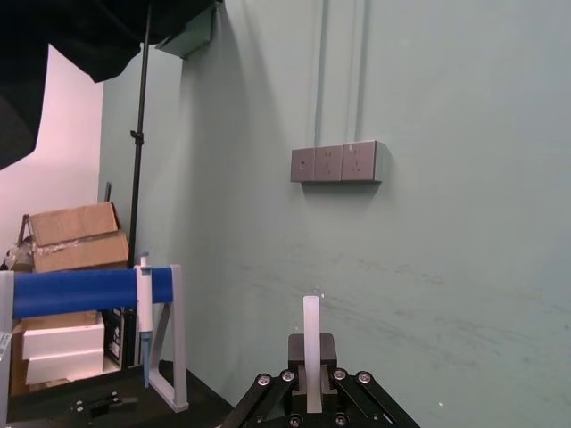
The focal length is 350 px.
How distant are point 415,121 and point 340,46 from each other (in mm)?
305

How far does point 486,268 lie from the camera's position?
61.7 centimetres

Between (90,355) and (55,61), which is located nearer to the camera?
(90,355)

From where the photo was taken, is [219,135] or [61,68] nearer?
[219,135]

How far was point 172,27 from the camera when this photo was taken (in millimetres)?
1205

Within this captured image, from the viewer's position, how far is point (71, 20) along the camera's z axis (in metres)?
1.047

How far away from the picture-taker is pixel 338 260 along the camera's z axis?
0.861m

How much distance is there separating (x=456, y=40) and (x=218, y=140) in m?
0.852

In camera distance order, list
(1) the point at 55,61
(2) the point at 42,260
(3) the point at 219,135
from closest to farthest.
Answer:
(3) the point at 219,135
(2) the point at 42,260
(1) the point at 55,61

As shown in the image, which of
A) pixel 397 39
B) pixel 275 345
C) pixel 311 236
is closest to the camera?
pixel 397 39

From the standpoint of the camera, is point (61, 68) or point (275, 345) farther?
point (61, 68)

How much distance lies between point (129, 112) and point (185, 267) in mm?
1119

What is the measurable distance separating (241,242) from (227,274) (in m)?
0.138

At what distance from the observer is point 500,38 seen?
24.04 inches

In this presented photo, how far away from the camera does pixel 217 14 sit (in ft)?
4.327

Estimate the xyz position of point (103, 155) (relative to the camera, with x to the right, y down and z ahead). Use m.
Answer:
(-1.262, -0.436, 2.369)

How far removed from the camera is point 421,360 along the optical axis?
27.50 inches

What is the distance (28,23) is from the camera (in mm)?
1048

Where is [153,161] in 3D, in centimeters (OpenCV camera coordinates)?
(-66.3, -28.5, 172.1)

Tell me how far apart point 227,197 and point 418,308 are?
75.0 cm

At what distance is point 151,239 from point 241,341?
829 millimetres

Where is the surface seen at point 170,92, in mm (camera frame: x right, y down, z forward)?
(-541, -585, 1603)

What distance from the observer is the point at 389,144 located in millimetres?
766
